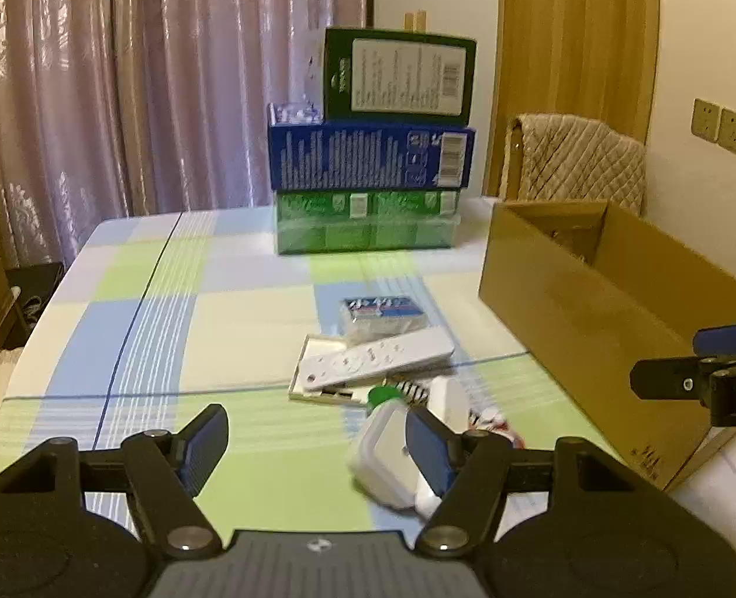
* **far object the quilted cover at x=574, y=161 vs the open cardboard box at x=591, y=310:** The quilted cover
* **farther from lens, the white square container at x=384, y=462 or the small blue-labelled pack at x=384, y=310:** The small blue-labelled pack
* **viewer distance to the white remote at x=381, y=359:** 40.0 cm
